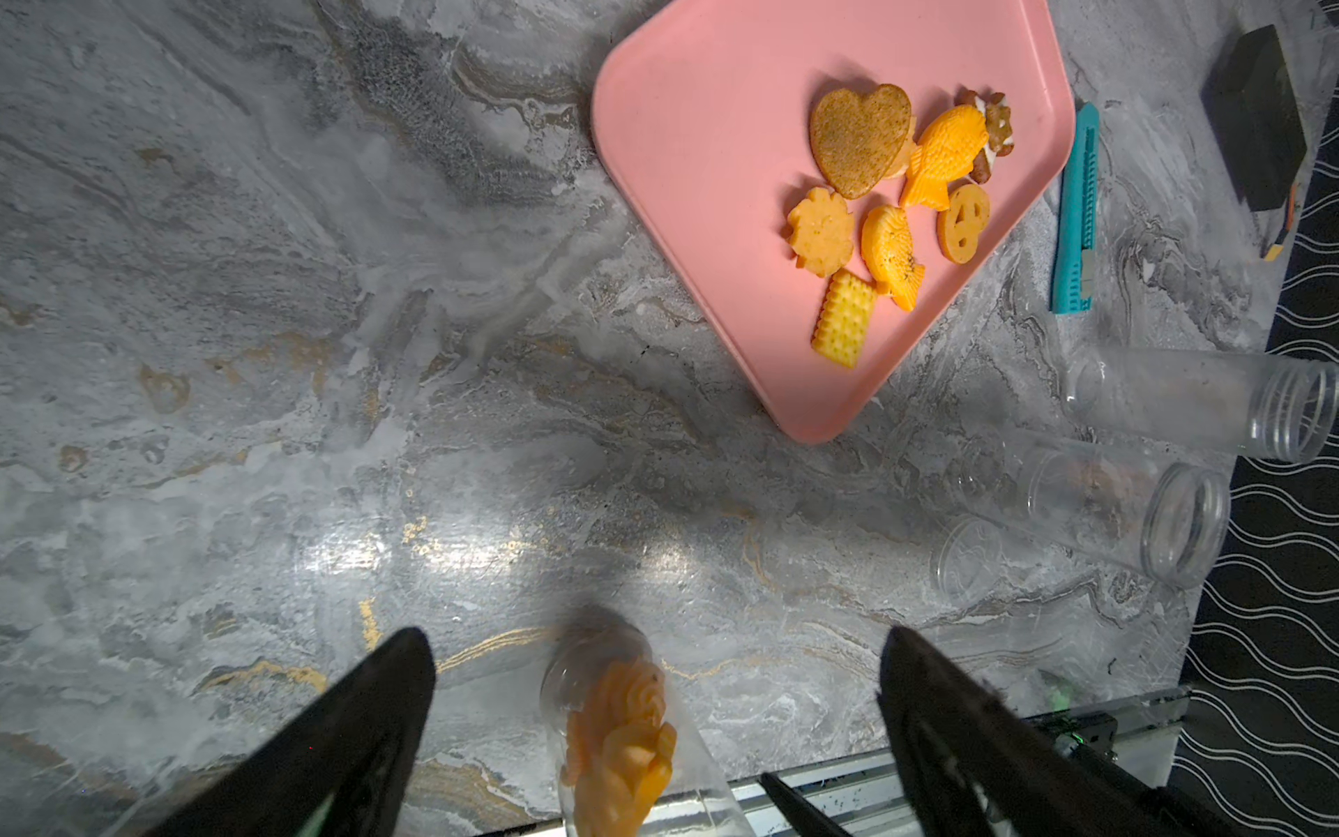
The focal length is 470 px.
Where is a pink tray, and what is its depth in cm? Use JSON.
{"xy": [708, 88], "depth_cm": 22.9}
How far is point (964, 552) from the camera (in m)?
0.361
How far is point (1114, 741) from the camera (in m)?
0.501
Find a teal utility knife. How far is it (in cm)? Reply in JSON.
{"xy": [1071, 283], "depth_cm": 35.2}
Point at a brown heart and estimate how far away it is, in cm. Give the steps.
Position in the image: (858, 126)
Edge pixels: (811, 147), (907, 138)
Size in the image = √((907 - 811)² + (147 - 138)²) = 96 px
Physical size ≈ 4.8 cm
Distance = focal length × physical size / size in the image = 470 × 4.8 / 96 = 23.5 cm
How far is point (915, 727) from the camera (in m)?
0.086
